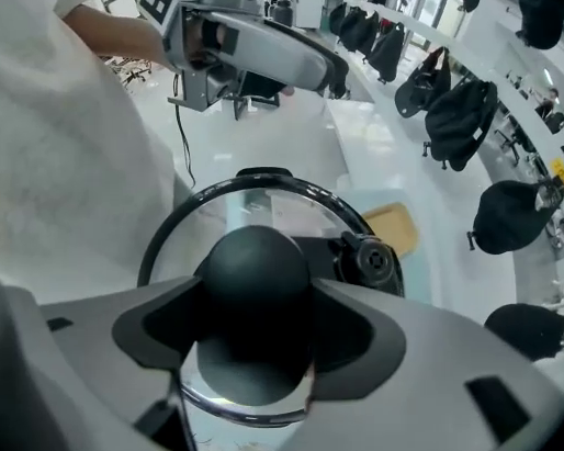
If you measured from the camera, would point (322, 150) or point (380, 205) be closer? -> point (380, 205)
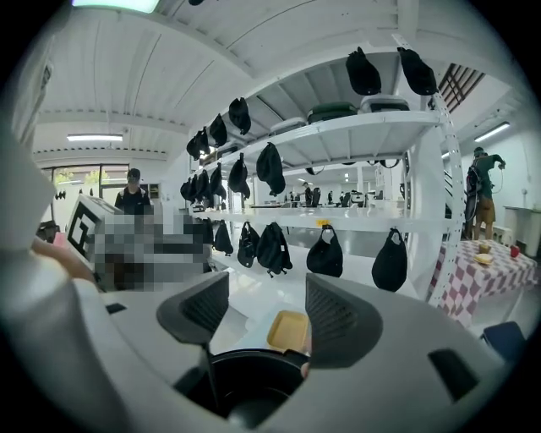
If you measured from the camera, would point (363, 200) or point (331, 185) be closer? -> point (363, 200)
